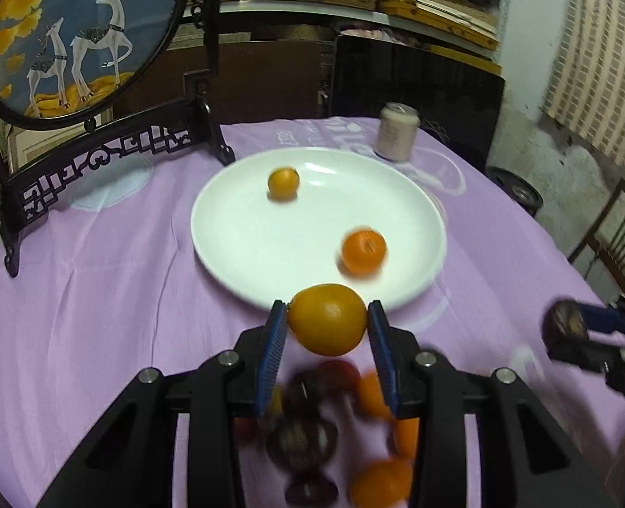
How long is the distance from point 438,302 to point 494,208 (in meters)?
0.225

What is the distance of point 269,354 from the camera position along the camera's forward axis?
0.299ft

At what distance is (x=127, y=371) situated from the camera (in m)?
0.162

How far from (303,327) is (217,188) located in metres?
0.220

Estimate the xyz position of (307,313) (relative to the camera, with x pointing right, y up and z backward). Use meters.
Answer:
(-0.002, -0.026, -0.119)

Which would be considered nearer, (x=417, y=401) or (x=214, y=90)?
(x=417, y=401)

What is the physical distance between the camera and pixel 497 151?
126.0cm

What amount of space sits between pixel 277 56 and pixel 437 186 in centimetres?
84.5

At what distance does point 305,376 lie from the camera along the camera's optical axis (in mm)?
144

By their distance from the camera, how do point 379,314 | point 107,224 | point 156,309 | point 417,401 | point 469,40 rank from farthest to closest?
point 469,40, point 107,224, point 156,309, point 379,314, point 417,401

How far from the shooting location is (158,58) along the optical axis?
9.92 inches

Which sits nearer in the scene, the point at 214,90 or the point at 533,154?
the point at 214,90

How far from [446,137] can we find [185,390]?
1416mm

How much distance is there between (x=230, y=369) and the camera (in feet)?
0.251

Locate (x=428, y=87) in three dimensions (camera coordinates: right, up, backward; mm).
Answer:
(496, 713, -938)

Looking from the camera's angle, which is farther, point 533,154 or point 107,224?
point 533,154

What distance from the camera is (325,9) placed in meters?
0.739

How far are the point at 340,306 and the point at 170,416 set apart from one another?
0.083 meters

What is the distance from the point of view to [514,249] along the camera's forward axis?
289 millimetres

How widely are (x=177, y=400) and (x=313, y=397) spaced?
0.283 ft

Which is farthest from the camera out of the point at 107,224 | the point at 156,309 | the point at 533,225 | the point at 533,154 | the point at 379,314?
the point at 533,154

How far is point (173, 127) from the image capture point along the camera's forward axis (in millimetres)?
346

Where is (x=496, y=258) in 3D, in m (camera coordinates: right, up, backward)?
(0.221, -0.009, -0.277)
